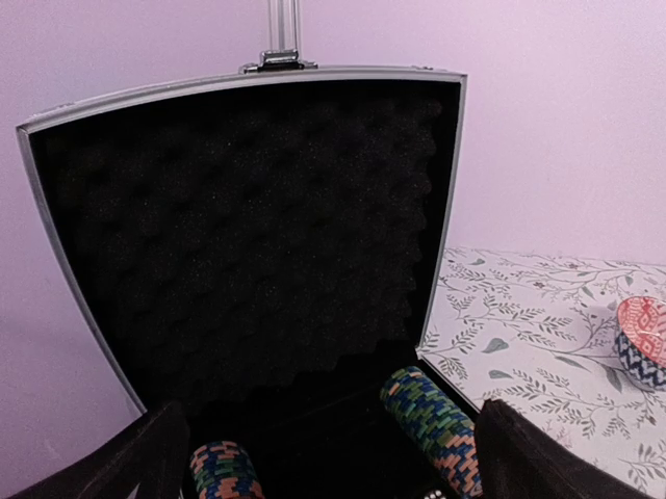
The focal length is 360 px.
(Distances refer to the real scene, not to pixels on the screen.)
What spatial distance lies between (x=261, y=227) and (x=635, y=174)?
52.1 centimetres

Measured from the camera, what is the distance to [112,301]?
0.466 ft

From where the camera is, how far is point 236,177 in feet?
0.471

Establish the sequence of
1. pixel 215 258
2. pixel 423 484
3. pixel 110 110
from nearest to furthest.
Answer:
pixel 110 110, pixel 215 258, pixel 423 484

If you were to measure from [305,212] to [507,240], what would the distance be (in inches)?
16.00

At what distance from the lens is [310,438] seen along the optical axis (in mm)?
212

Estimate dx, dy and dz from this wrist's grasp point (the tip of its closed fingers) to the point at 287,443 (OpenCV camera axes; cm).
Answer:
(-2.8, 7.8, 11.3)

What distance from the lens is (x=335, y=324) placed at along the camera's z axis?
222 mm

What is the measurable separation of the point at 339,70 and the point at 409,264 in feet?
0.441

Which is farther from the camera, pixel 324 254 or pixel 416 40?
pixel 416 40

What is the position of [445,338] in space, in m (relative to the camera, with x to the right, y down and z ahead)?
(0.114, 0.093, 0.329)

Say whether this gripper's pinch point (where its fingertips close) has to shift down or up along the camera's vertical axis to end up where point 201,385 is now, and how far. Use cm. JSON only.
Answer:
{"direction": "down", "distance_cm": 3.4}

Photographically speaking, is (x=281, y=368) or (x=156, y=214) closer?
(x=156, y=214)

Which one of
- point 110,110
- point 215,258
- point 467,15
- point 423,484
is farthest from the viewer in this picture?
point 467,15

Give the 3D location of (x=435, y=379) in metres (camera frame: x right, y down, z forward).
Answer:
(0.079, 0.101, 0.244)

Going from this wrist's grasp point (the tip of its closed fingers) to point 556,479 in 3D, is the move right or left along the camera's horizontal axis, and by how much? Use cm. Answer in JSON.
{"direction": "right", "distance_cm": 4.6}

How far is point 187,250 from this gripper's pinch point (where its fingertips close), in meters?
0.097

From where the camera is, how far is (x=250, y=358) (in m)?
0.201

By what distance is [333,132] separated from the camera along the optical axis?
15.4 centimetres

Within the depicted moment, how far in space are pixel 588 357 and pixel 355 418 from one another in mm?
246

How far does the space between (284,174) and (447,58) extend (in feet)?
1.145

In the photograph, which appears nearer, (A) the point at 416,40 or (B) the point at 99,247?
(B) the point at 99,247

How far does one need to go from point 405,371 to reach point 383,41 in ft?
1.256

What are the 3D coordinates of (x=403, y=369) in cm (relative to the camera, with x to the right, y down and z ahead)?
(5.3, 9.1, 24.5)

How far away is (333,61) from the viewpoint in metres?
0.424

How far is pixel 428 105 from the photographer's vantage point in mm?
169

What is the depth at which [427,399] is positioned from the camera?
0.215m
